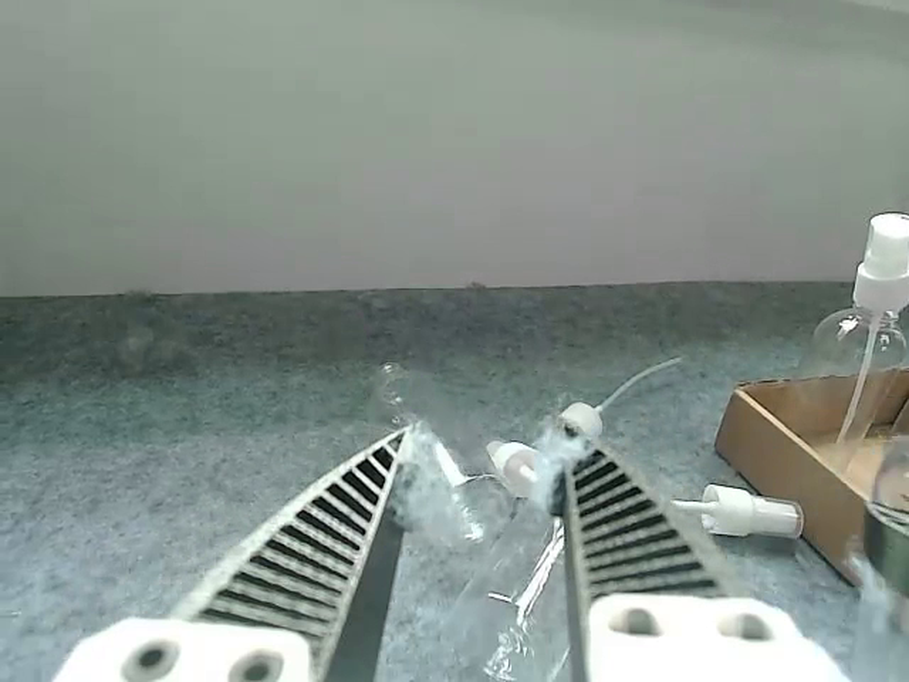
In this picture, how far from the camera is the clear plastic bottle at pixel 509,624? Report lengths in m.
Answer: 0.258 m.
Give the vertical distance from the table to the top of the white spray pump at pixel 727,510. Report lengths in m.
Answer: 0.021 m.
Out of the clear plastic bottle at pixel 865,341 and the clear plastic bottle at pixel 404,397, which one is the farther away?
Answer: The clear plastic bottle at pixel 404,397.
